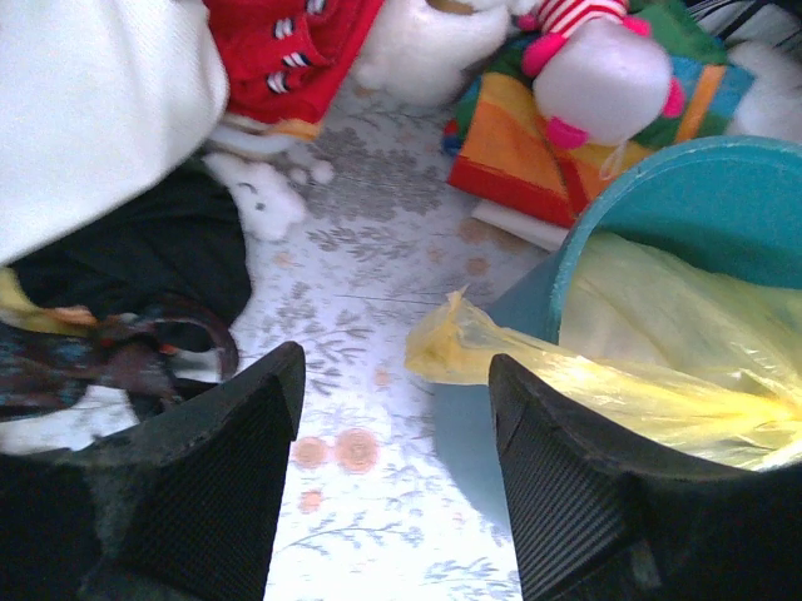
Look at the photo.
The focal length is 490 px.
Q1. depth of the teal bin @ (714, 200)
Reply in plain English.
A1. About 271mm from the camera.

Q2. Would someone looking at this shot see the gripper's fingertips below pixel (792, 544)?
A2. No.

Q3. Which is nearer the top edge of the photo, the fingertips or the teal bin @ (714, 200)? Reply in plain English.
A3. The teal bin @ (714, 200) is nearer the top of the photo than the fingertips.

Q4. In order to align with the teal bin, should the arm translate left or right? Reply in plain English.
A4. Confirmed: right.

